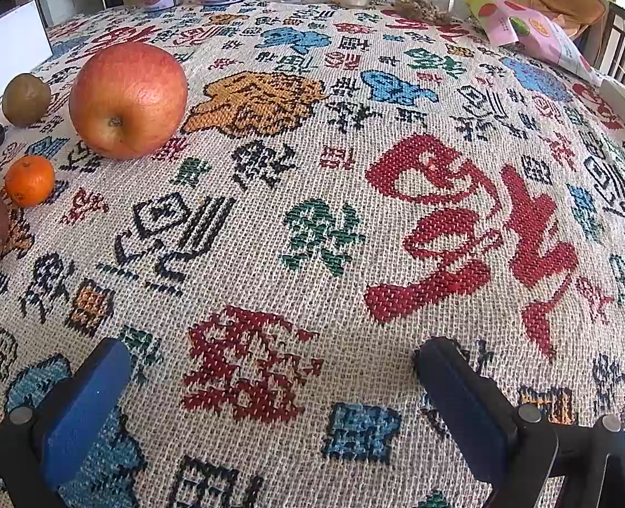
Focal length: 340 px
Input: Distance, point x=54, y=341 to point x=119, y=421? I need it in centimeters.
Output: Roughly 4.6 centimetres
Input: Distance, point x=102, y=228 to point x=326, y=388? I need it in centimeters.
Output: Roughly 12.6 centimetres
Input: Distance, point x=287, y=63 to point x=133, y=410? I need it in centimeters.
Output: Roughly 26.5 centimetres
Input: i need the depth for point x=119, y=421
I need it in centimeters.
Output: Roughly 9.5 centimetres
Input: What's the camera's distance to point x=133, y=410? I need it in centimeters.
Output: Roughly 9.8 centimetres
